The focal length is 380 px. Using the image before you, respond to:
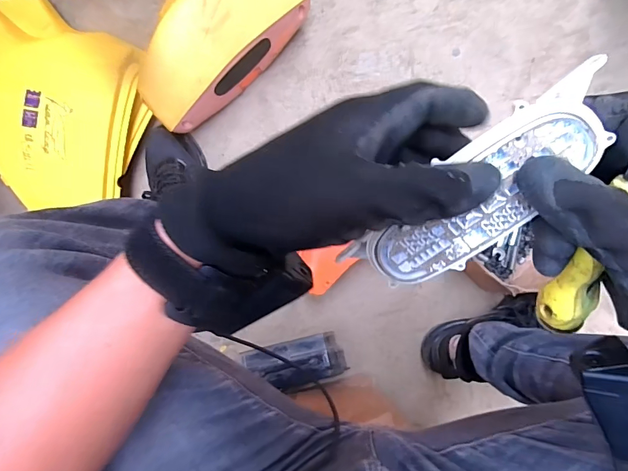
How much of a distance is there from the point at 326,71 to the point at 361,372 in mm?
542

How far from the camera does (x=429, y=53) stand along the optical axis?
0.65 meters

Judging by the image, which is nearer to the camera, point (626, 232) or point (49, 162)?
point (626, 232)

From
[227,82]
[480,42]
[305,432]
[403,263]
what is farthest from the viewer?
[480,42]

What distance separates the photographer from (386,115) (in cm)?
18.3

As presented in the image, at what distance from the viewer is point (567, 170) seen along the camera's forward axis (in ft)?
0.55

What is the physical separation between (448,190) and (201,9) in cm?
51.0

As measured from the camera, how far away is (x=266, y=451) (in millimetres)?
349

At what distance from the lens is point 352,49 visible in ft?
2.21

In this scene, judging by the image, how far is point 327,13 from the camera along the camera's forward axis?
0.67 m

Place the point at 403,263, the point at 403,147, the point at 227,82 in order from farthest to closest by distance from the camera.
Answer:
the point at 227,82
the point at 403,147
the point at 403,263

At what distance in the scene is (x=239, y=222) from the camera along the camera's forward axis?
16.6 cm

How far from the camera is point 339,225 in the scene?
0.537ft

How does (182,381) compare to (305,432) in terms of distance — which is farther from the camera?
(305,432)

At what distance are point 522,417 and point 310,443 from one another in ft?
0.68

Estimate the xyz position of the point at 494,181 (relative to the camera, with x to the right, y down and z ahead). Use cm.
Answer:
(7.6, -2.3, 16.0)

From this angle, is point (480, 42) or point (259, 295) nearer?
point (259, 295)

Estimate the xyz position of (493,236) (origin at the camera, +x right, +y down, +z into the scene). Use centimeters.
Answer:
(9.4, 0.0, 19.9)

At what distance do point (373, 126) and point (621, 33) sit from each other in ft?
2.43

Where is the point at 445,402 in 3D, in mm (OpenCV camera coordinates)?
(237, 299, 689)

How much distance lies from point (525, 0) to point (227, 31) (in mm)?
521

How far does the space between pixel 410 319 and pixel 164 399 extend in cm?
48.6

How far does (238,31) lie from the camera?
1.818 feet
